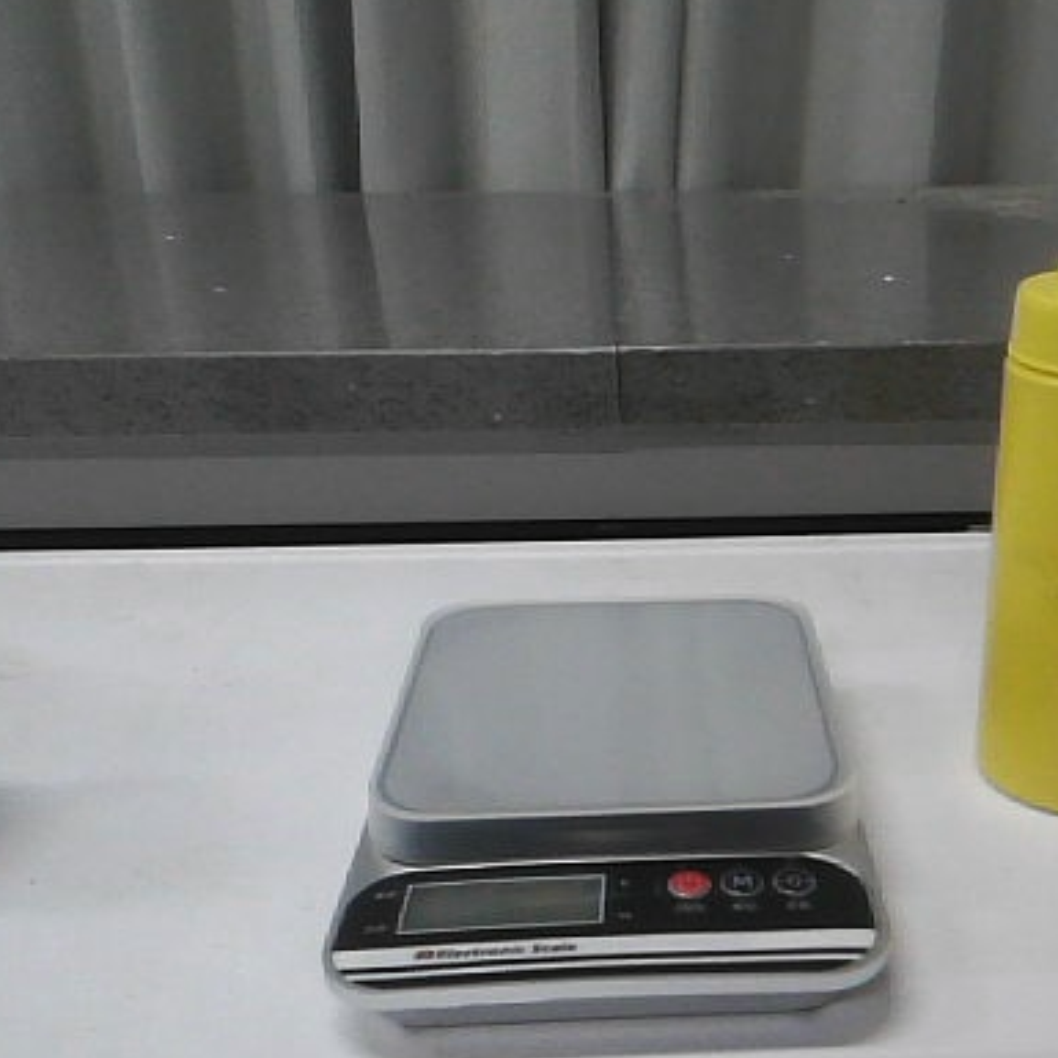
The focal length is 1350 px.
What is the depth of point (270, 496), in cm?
66.9
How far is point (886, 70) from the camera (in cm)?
120.0
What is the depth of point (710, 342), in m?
0.63
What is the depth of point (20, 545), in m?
0.66
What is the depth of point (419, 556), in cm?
64.2
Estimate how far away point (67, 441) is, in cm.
65.5
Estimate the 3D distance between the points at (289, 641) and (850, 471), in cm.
28.1
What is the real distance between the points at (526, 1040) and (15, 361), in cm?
45.7
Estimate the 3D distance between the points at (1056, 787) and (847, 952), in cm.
12.3
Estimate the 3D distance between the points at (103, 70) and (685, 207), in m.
0.56
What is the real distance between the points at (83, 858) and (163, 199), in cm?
98.3
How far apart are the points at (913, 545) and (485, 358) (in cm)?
22.0
